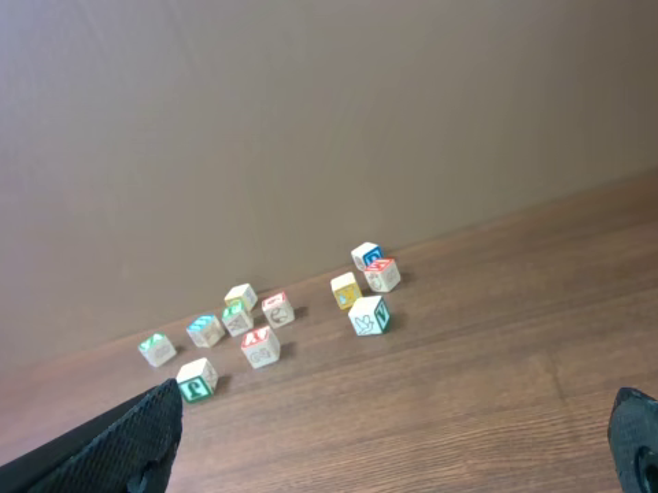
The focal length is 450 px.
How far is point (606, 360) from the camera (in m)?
0.329
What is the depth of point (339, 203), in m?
0.615
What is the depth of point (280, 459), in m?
0.355
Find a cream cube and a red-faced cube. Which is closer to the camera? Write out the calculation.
Cream cube: pixel (261, 347), depth ≈ 48.2 cm
Red-faced cube: pixel (380, 273), depth ≈ 53.3 cm
Depths: 48.2 < 53.3
Closer to the camera: cream cube
